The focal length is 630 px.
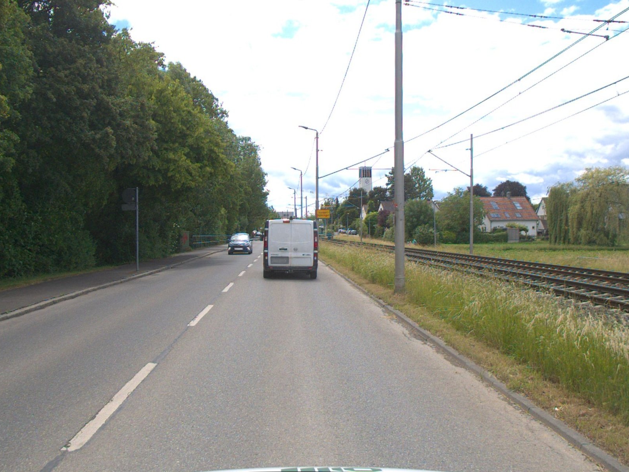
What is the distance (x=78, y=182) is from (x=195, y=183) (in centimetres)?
731

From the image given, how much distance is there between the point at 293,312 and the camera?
489 inches

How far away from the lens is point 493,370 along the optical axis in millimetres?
7261

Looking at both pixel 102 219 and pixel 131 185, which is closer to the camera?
pixel 131 185

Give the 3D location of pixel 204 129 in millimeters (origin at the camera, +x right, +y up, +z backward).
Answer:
(-5876, 5391, -33704)

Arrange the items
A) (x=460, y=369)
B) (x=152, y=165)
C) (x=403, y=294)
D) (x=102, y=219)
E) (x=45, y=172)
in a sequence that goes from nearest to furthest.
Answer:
(x=460, y=369) → (x=403, y=294) → (x=45, y=172) → (x=152, y=165) → (x=102, y=219)

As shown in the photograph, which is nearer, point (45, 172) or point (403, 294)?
point (403, 294)

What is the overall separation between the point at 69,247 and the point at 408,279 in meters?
16.2

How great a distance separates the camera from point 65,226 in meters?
24.2

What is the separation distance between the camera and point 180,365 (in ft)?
24.4

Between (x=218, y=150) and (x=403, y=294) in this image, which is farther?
(x=218, y=150)

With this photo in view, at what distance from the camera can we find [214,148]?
33226mm

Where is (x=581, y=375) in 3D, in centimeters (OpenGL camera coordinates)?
(257, -128, -621)

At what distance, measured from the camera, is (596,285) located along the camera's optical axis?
58.5 ft

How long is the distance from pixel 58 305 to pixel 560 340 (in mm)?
11594

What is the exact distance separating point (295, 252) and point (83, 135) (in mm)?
7444

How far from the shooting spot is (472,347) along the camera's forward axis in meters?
8.43

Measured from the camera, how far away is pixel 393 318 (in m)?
12.0

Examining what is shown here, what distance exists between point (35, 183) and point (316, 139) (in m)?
26.8

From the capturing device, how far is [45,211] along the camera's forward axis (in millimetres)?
21842

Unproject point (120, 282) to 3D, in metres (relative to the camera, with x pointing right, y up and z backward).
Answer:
(-6.18, -1.41, -20.13)

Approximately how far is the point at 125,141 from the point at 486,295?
52.5ft

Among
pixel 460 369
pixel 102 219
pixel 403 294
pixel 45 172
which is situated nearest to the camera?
pixel 460 369
